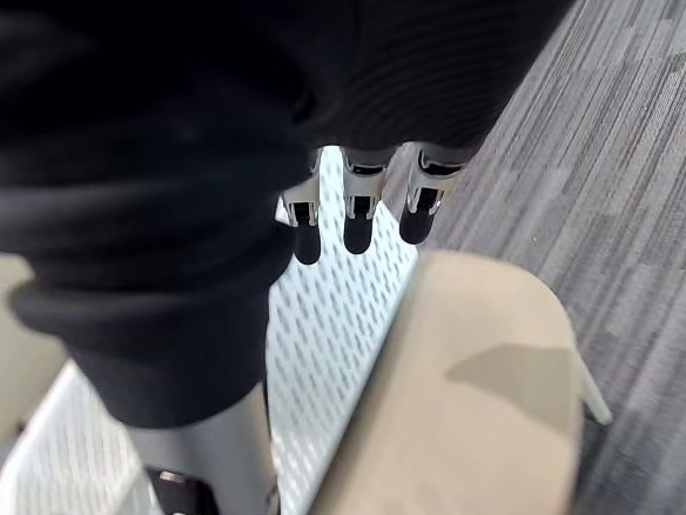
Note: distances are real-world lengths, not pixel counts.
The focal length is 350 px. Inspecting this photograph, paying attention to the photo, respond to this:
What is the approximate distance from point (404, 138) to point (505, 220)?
0.768 m

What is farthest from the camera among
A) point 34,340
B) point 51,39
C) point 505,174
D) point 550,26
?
point 505,174

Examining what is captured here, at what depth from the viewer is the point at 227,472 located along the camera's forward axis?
6.6 cm

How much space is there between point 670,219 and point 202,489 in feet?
2.471

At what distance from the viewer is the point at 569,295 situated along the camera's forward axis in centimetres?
60.7

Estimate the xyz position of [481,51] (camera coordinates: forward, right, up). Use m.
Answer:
(0.058, 0.022, 0.033)

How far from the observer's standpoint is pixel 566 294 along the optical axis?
2.001 feet

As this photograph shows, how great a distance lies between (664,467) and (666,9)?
0.909 m

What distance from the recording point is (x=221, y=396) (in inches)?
2.41

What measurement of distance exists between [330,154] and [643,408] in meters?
0.565

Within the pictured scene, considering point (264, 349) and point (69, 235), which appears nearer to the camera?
point (69, 235)

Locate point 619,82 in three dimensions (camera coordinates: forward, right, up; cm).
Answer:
(75.4, 57.6, 36.3)

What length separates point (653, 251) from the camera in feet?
1.836

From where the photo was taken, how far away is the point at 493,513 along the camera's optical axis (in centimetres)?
17.5

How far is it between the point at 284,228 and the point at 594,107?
0.936 meters

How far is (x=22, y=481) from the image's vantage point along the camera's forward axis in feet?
0.892

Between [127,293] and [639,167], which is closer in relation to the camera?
[127,293]

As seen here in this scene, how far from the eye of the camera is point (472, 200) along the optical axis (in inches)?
33.33

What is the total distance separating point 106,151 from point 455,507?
0.745 feet

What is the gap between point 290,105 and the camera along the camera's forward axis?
53 millimetres

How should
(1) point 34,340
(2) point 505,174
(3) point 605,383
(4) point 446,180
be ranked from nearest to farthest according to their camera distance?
1. (4) point 446,180
2. (1) point 34,340
3. (3) point 605,383
4. (2) point 505,174

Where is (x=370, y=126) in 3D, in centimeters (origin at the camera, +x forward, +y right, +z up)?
(7.0, 0.5, 2.5)
